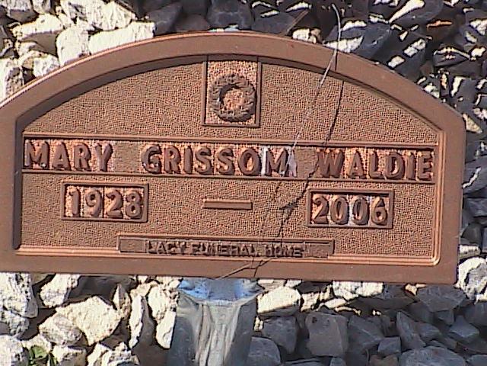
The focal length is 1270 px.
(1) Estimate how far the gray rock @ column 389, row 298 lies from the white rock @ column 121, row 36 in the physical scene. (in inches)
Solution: Best guess: 7.4 inches.
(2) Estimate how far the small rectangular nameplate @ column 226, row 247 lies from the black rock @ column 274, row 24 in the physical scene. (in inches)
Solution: Best guess: 6.6 inches.
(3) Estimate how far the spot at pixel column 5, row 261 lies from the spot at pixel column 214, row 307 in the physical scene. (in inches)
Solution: Best guess: 3.6 inches.
